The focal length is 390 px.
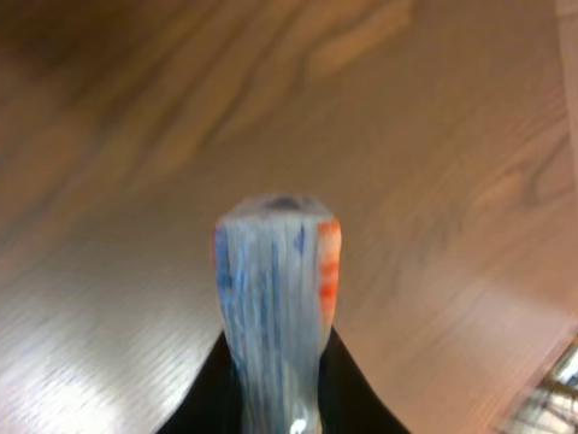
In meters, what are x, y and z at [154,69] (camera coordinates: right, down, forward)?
(-0.070, -0.077, 0.200)

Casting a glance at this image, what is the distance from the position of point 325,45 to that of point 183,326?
0.651ft

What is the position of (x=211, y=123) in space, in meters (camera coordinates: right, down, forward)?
(-0.045, -0.053, 0.222)

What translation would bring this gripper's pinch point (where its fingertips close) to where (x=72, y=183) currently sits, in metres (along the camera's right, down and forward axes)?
(-0.104, -0.051, 0.095)

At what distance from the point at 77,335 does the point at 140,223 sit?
0.227ft

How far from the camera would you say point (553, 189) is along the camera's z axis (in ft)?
1.411

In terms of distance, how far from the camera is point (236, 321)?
0.073 meters

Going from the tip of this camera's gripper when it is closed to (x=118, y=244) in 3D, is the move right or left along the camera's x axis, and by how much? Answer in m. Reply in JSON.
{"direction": "left", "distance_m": 0.088}

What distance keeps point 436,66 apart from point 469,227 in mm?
150

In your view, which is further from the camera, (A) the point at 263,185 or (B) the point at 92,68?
(A) the point at 263,185

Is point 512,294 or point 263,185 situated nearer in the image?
point 263,185

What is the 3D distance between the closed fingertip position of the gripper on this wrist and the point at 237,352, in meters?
0.025

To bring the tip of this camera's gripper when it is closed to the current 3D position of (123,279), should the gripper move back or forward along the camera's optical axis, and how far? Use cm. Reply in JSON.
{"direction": "forward", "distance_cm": 11.8}

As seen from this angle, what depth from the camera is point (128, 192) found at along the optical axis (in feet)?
0.673

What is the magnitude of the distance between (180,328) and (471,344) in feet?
1.028

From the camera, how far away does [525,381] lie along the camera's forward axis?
1.601 feet

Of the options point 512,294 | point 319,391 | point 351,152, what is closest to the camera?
point 319,391

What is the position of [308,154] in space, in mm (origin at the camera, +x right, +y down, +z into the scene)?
(13, -41, 261)

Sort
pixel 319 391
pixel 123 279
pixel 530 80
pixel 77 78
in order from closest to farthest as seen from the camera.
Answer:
pixel 319 391 < pixel 77 78 < pixel 123 279 < pixel 530 80

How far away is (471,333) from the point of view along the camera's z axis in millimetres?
406

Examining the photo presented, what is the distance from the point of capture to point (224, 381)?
0.213 feet

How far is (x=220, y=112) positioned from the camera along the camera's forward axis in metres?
0.223

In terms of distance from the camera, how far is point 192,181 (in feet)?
0.730

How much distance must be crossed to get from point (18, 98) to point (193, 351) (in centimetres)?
17.0

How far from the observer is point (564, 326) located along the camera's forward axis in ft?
1.676

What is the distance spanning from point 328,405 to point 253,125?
196 mm

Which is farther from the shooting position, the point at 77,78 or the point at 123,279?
the point at 123,279
